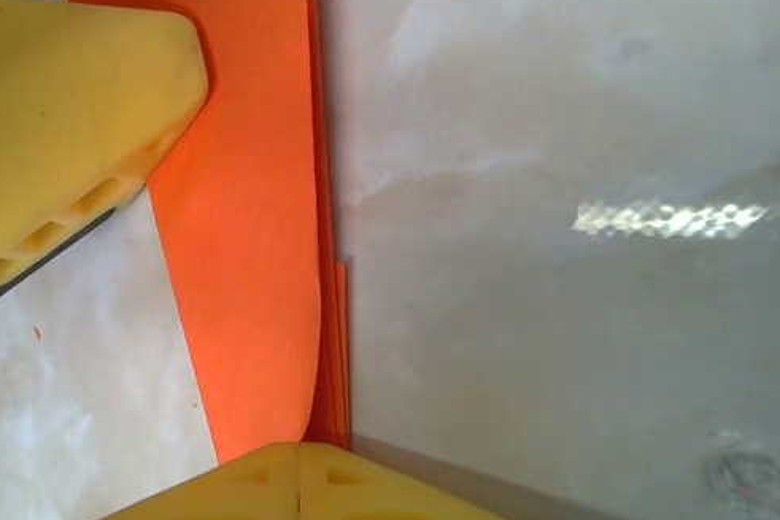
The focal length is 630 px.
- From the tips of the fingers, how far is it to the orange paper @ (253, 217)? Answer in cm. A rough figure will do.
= 4
